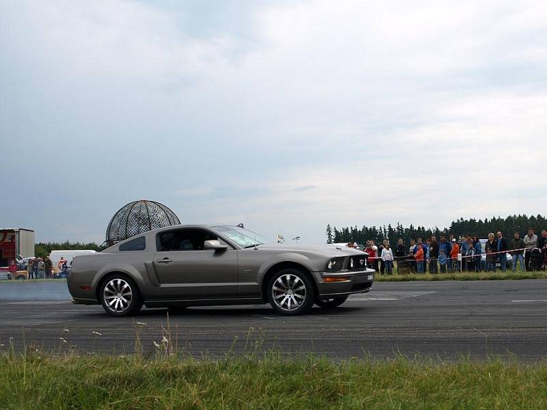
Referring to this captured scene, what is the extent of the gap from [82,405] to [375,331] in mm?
4889

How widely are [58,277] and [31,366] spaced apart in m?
46.8

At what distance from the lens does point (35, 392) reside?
5.50 metres

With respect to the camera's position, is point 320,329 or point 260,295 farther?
point 260,295

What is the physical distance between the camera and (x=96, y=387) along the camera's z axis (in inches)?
208

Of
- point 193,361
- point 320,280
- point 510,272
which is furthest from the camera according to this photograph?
point 510,272

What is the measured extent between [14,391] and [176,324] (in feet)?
17.3

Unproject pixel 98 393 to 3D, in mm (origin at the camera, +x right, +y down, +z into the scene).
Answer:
(-1289, 1390, 5238)

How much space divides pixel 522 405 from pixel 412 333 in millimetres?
4195

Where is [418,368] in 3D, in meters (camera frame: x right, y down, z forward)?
(1.20, 1.35, 5.86)

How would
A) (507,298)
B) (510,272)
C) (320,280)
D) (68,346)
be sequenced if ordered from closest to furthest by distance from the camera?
(68,346) < (320,280) < (507,298) < (510,272)

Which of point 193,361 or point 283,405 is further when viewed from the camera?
point 193,361

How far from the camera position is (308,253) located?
11438 mm

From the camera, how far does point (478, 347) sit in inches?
298

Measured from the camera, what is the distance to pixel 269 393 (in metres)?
5.09

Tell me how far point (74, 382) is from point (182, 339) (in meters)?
3.43

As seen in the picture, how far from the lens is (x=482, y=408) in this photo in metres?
4.60

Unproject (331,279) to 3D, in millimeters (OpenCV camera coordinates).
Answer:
(920, 1192, 11305)

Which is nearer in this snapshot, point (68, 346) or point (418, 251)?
point (68, 346)

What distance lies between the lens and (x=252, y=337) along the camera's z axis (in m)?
9.03

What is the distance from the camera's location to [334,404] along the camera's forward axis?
15.9 ft

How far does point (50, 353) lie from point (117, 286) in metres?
5.34

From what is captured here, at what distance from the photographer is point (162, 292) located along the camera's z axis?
12125 mm
